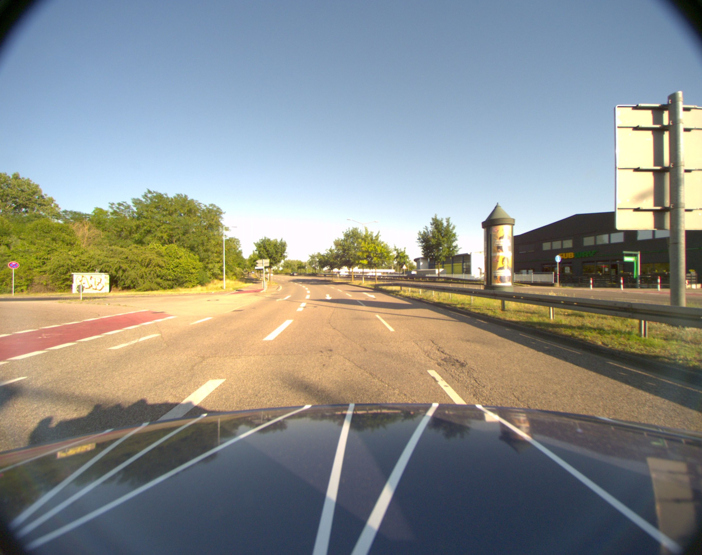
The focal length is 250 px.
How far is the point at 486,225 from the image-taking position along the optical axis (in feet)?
47.0

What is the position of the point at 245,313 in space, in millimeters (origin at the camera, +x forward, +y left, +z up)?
(12246, 5310, -1647)

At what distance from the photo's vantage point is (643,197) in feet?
19.5

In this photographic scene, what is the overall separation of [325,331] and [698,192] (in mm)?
10196

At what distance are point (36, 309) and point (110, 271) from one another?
46.7 feet

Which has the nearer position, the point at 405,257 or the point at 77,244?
the point at 77,244

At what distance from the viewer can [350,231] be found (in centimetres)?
4433

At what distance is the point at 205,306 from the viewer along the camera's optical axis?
14.7 m

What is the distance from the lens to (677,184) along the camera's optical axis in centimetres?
572

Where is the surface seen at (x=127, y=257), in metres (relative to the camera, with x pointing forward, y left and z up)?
(26.87, 24.53, 2.48)

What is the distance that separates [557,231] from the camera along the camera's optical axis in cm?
3143

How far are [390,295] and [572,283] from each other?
23211 mm

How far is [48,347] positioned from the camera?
636 cm

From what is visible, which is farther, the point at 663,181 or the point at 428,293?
the point at 428,293

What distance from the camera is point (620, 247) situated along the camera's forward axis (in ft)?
84.7

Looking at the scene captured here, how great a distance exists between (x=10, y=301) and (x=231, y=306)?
17.4 m

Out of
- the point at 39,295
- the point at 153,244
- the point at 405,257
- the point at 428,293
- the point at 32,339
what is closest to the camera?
the point at 32,339

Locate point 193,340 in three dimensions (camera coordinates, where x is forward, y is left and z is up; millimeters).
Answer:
(6961, 4483, -1701)

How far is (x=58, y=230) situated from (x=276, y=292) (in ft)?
91.6

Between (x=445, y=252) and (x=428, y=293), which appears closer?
(x=428, y=293)

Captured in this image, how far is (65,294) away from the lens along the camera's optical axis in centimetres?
2407

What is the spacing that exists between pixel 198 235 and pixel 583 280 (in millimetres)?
49576

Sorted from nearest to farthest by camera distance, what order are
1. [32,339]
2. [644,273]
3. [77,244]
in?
1. [32,339]
2. [644,273]
3. [77,244]
